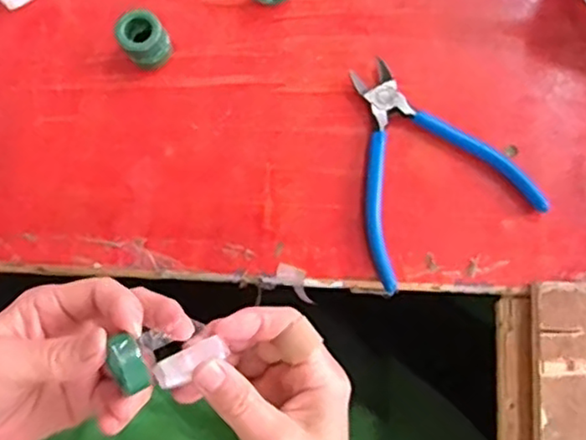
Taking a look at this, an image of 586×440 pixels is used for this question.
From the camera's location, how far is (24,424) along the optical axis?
349mm

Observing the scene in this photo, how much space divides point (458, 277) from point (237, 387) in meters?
0.169

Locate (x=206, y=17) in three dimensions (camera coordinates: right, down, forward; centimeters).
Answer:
(-6.2, -14.5, 46.5)

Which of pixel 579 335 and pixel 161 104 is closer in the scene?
pixel 579 335

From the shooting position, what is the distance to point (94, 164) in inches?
17.58

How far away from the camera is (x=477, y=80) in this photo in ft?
1.494

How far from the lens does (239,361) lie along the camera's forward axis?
376 millimetres

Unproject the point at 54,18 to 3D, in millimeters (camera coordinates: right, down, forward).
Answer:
(-170, -144, 466)

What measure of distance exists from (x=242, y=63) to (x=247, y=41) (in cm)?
1.7

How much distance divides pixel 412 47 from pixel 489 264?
160 mm

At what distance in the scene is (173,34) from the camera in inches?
18.14

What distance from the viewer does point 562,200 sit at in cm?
43.4

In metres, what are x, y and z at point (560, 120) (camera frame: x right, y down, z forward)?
(0.183, -0.068, 0.446)

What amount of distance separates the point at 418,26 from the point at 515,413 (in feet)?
0.879

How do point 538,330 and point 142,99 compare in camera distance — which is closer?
point 538,330

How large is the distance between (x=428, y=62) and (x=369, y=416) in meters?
0.306

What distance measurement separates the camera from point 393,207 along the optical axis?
437mm

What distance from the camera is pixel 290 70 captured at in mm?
454

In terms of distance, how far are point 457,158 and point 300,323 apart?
165 mm

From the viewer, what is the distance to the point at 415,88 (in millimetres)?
453
